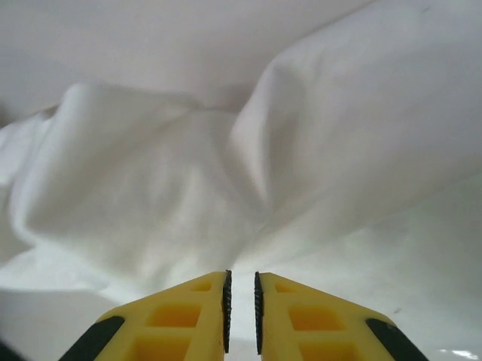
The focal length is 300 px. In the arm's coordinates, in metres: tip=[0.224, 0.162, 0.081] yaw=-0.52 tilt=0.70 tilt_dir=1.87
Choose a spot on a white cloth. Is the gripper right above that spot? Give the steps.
White cloth: pixel (223, 184)
Going straight down, the gripper lands at: (313, 244)
Offset right in the picture ≈ -0.055 m
Offset up in the picture ≈ 0.030 m
Picture right, in the arm's axes = (cos(yaw), sin(yaw)) = (cos(-0.52), sin(-0.52)) = (0.868, -0.497)
Picture up, in the arm's axes = (-sin(yaw), cos(yaw)) = (0.497, 0.868)
Move = offset right × picture right + offset up × picture up = -0.055 × (0.868, -0.497) + 0.030 × (0.497, 0.868) = (-0.033, 0.053) m
New position = tip + move = (0.224, 0.162) + (-0.033, 0.053) = (0.191, 0.215) m
Length of the move = √((-0.033)² + 0.053²) = 0.062 m
Lined up (within 0.02 m)? 0.062 ≥ 0.02, so no
